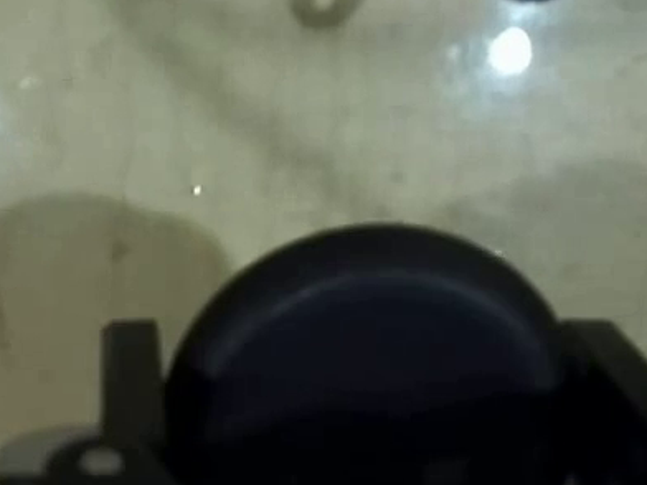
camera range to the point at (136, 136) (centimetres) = 22
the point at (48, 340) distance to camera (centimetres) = 23
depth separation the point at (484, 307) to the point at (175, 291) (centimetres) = 8
